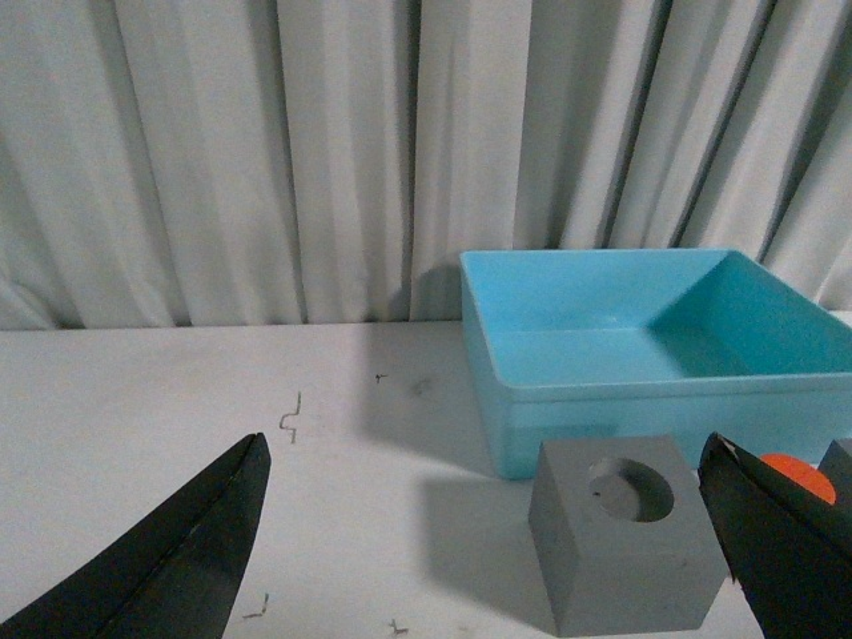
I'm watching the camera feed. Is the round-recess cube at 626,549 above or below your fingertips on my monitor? The round-recess cube at 626,549 appears below the fingertips in the picture.
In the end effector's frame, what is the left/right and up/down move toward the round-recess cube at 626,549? Move 9.9 cm to the right and 17.5 cm down.
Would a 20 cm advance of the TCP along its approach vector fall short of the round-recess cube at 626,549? No
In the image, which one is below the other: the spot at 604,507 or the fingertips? The spot at 604,507 appears below the fingertips in the image.
